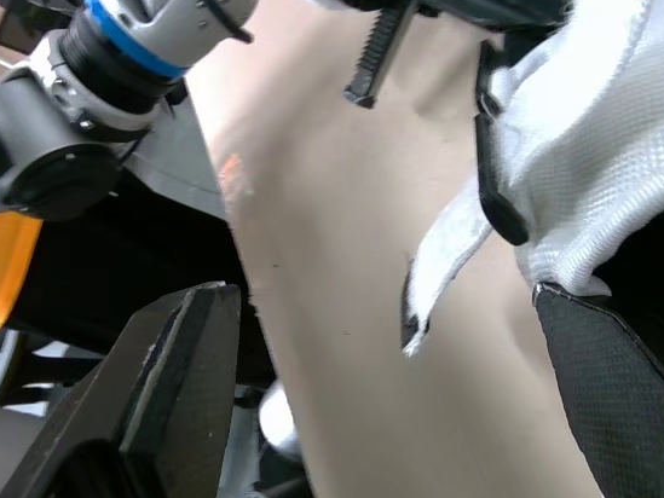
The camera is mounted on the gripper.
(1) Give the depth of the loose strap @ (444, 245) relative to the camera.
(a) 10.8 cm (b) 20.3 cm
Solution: (a)
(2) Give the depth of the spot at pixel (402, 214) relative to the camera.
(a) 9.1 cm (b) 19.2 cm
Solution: (b)
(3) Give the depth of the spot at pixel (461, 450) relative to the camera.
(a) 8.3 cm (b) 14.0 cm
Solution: (b)
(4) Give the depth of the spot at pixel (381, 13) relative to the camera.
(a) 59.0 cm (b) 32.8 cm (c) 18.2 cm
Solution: (c)
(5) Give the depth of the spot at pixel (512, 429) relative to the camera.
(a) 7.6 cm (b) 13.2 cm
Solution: (b)
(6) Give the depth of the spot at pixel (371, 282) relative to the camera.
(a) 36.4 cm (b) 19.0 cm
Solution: (b)
